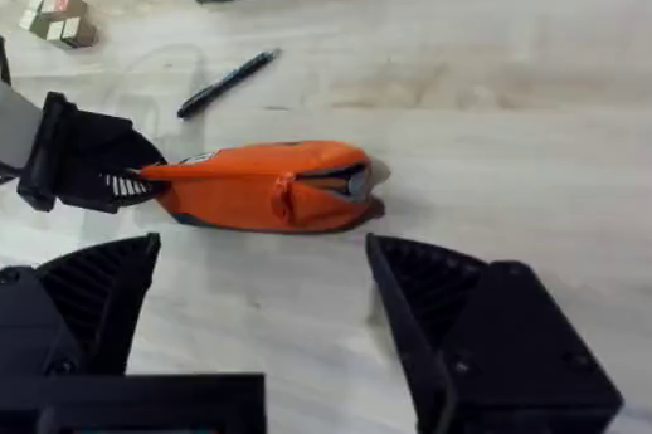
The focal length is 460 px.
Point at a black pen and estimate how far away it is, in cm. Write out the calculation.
Location: (204, 98)
Edges: (178, 116), (272, 51)
Apparent span = sqrt((272 - 178)^2 + (116 - 51)^2) = 114 px
Physical span ≈ 13.4 cm
Depth = focal length * physical span / apparent span = 460 * 13.4 / 114 = 54.1 cm
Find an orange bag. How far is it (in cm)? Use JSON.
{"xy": [285, 188], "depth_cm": 37.2}
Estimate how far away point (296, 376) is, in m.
0.431
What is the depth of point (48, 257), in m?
0.619
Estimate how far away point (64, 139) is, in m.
0.421
